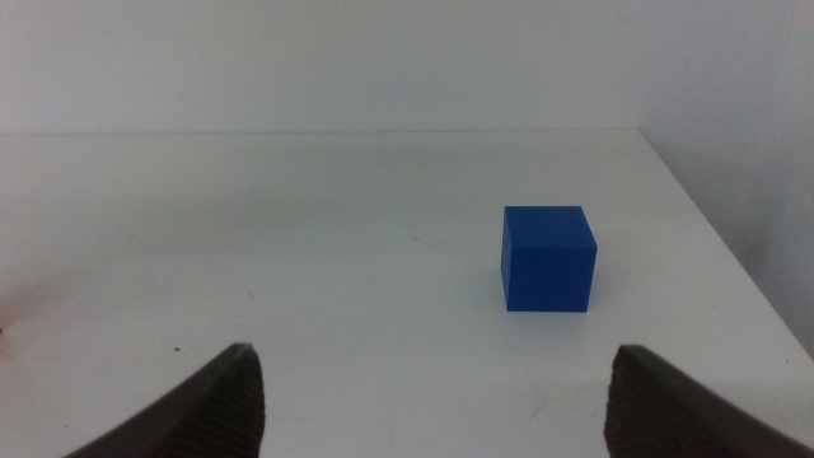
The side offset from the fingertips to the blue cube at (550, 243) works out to 3.1in to the right.
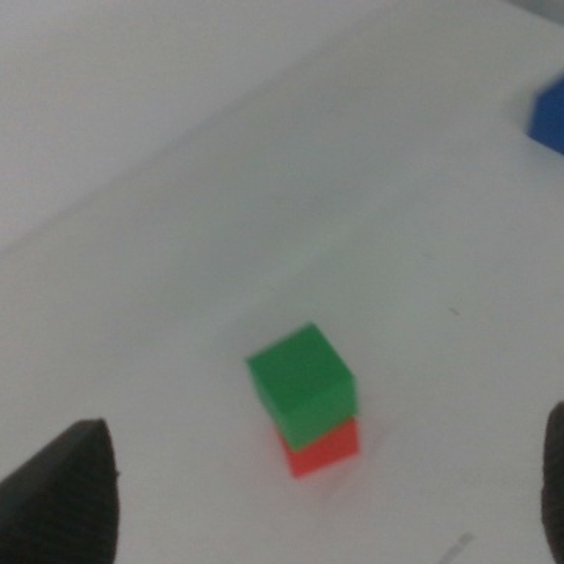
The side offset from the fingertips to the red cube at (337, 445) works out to 0.6in to the right.
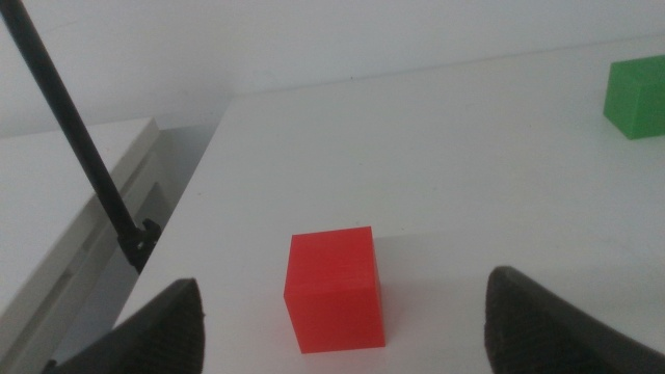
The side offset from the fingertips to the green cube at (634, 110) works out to 9.6in to the right.
